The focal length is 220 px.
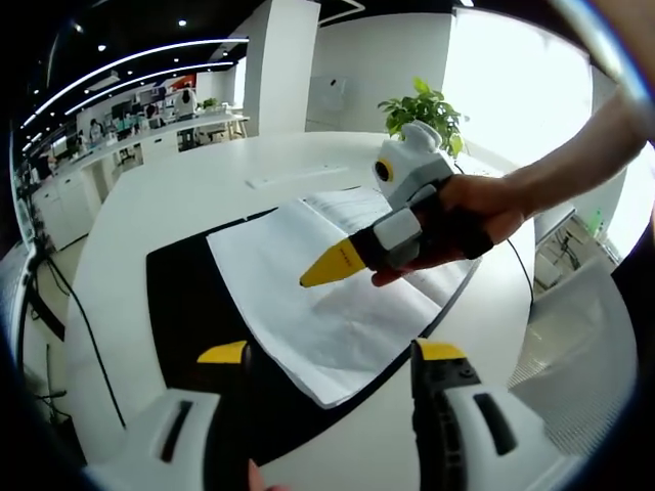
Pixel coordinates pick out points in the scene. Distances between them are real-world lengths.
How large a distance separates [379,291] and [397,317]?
0.041m

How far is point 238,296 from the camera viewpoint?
0.227 metres

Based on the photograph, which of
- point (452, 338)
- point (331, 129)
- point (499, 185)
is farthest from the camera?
point (331, 129)

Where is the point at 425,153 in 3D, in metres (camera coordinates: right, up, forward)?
(0.090, 0.087, 0.177)

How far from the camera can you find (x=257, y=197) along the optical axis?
414 mm

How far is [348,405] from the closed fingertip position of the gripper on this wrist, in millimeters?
87

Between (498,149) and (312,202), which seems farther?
(498,149)

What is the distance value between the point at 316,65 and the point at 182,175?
3.542 meters

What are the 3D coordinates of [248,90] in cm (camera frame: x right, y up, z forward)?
(-111.5, 210.6, 222.0)

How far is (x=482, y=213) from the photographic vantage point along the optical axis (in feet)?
0.529

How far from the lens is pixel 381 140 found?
3.792 ft

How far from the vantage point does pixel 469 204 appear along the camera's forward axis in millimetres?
163

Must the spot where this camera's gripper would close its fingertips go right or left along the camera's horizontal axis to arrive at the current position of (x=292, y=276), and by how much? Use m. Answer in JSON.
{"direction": "left", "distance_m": 0.050}

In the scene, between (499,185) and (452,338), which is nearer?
(499,185)

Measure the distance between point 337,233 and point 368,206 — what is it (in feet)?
0.398

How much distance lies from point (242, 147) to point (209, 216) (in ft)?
1.748

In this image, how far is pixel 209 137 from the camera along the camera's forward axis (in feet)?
10.922

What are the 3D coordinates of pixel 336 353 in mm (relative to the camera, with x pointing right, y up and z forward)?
(6, -102, 187)

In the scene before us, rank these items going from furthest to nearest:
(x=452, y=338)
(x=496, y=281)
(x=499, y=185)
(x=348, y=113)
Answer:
(x=348, y=113) → (x=496, y=281) → (x=452, y=338) → (x=499, y=185)

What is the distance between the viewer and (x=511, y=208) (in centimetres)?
14.7

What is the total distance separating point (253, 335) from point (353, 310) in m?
0.109

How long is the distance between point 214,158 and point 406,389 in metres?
0.802

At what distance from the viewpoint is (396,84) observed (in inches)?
82.40

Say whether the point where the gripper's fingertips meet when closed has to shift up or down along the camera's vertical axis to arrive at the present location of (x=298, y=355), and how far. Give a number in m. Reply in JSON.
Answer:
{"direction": "down", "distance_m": 0.044}

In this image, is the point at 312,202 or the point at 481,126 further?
the point at 481,126

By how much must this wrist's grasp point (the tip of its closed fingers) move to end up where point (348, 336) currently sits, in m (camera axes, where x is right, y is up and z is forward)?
(0.015, -0.032, 0.086)

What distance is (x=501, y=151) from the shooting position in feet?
5.268
